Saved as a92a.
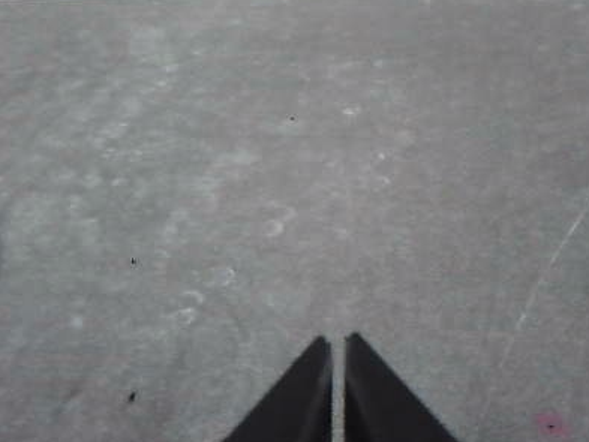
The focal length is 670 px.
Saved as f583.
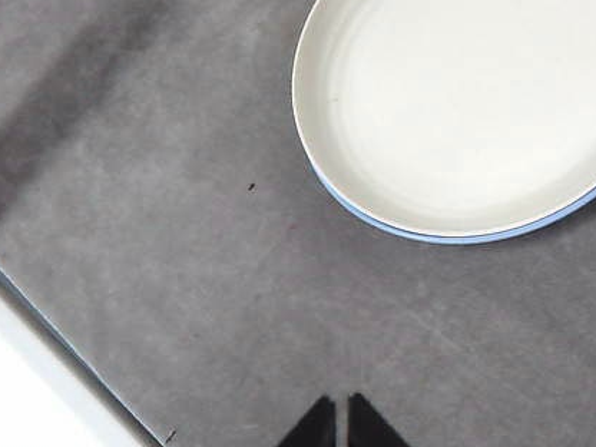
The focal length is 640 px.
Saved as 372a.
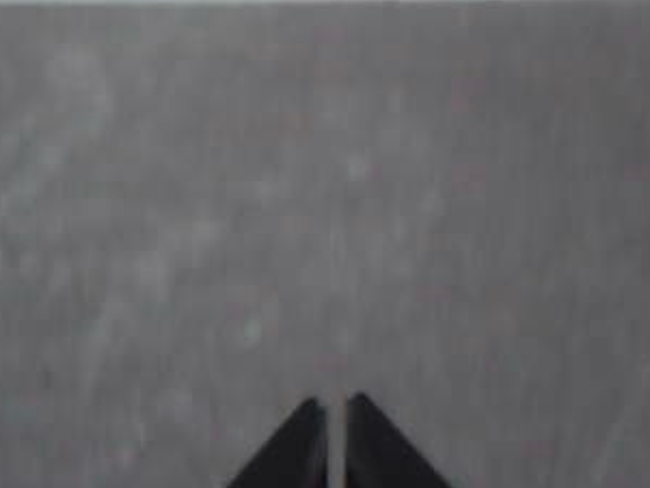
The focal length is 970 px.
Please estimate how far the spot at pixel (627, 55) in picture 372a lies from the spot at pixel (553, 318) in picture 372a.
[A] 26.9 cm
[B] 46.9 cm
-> [A]
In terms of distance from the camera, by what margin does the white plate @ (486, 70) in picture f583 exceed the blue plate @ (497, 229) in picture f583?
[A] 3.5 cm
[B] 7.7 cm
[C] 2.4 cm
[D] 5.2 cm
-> [D]
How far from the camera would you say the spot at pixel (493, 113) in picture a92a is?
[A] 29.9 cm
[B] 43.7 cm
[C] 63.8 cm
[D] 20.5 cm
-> [B]
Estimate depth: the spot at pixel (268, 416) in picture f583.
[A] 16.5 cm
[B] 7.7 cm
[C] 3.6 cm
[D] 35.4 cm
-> [D]
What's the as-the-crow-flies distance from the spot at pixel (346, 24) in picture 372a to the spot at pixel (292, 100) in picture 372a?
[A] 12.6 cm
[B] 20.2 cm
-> [A]
